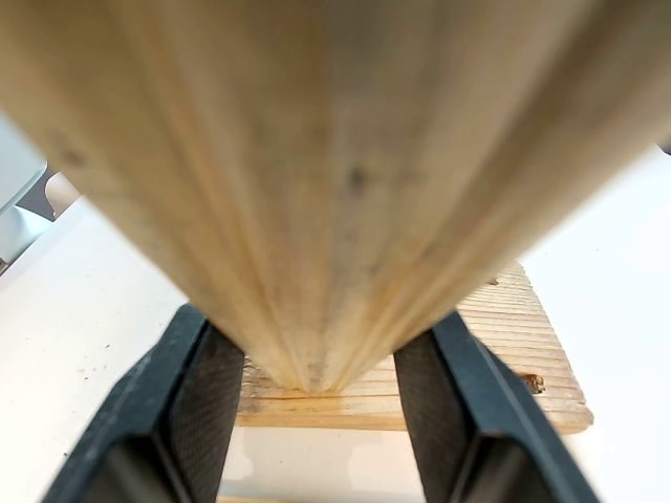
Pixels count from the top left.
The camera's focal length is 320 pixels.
Input: Where along the depth axis is the leg @ column 336, row 178, counting from the camera?
Output: Around 3.9 centimeters.
Input: Distance, the spot at pixel column 612, row 310 to the leg @ column 336, row 178?
Output: Around 34.4 centimeters, point to point.
Input: Give the 3D distance separating the spot at pixel column 377, row 109 and the spot at pixel column 48, row 459.
Output: About 21.3 centimeters.
Input: What is the depth value of the spot at pixel column 178, row 351?
Output: Depth: 6.4 centimeters.
Input: Tell me the distance from the viewpoint to the spot at pixel column 606, row 129.
Output: Approximately 3.7 centimeters.
